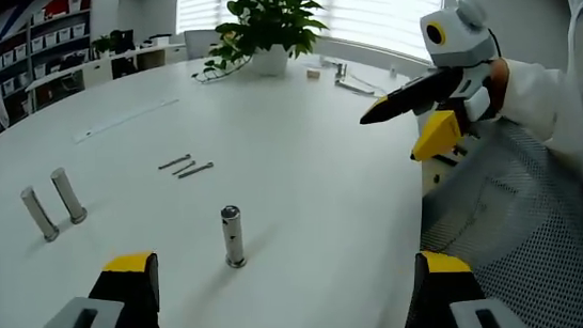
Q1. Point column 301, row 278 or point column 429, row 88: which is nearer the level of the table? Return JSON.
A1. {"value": "point column 301, row 278"}

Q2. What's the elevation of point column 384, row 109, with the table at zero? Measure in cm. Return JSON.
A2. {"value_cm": 10.3}

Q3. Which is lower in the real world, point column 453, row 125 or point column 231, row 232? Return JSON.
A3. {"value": "point column 231, row 232"}

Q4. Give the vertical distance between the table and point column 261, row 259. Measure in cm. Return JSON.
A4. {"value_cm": 0.0}

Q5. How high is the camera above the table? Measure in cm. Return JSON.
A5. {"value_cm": 17.6}

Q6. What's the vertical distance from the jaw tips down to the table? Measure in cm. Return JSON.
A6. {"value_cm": 6.5}

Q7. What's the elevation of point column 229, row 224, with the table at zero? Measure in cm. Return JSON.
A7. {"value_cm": 5.8}

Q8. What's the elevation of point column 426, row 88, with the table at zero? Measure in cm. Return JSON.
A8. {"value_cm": 14.6}

